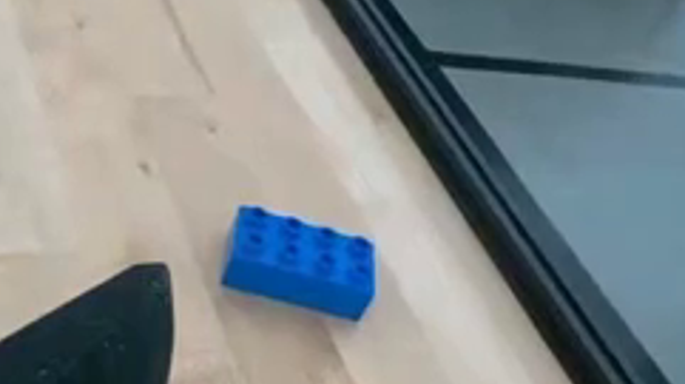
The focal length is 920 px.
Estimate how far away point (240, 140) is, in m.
0.47
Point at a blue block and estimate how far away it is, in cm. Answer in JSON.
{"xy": [299, 263], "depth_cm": 38.5}
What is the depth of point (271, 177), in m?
0.45
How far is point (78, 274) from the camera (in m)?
0.36
